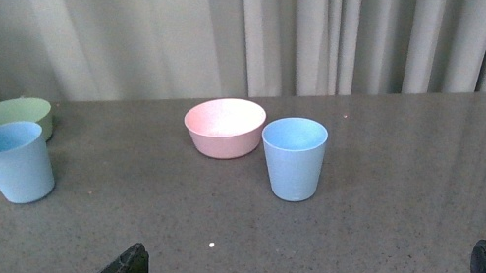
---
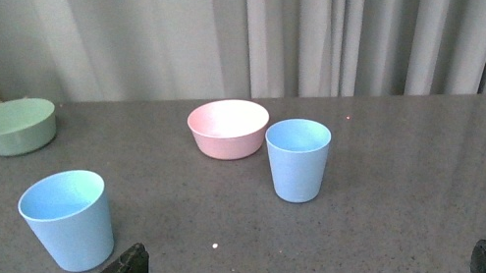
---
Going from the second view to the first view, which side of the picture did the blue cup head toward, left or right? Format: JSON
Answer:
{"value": "right"}
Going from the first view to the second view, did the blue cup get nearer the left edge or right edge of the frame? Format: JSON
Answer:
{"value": "left edge"}
